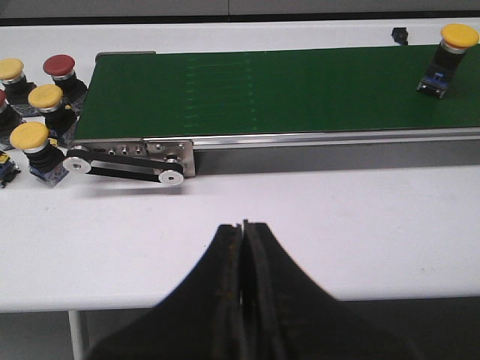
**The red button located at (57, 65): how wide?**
Something like 3.7cm.

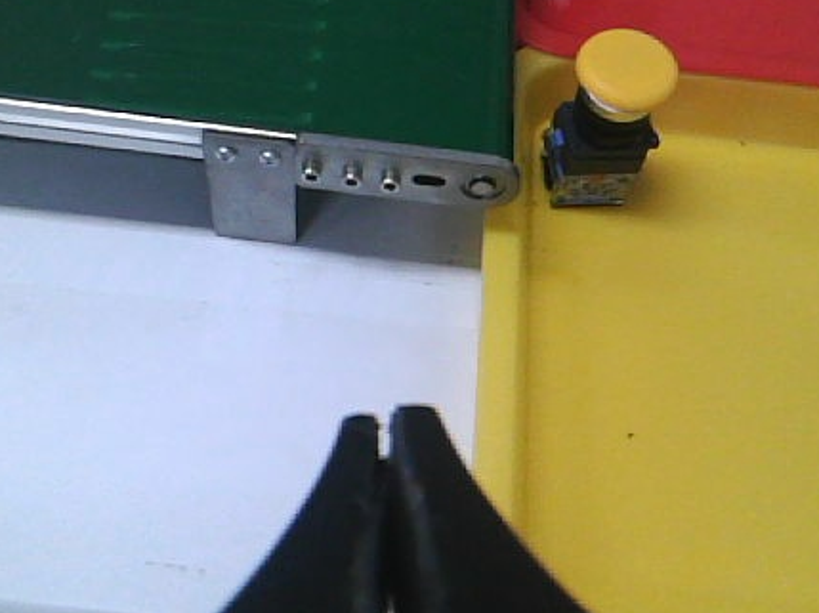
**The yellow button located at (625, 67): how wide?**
Something like 3.6cm.

